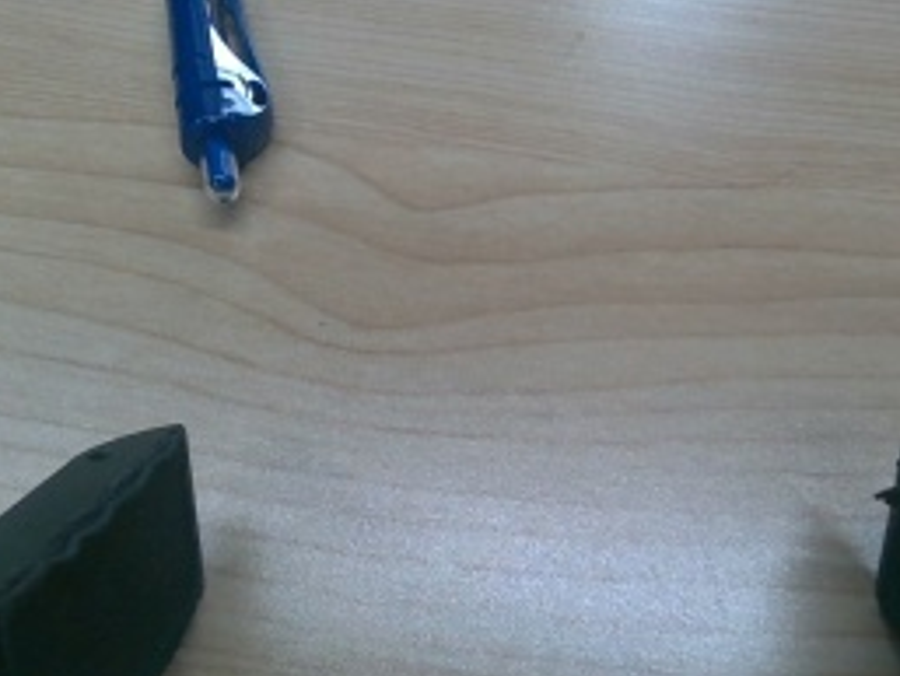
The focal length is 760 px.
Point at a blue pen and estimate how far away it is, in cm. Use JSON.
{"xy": [222, 99], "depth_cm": 13.1}
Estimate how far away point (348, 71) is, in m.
0.144
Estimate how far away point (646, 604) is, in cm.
10.0
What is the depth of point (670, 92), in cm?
14.1
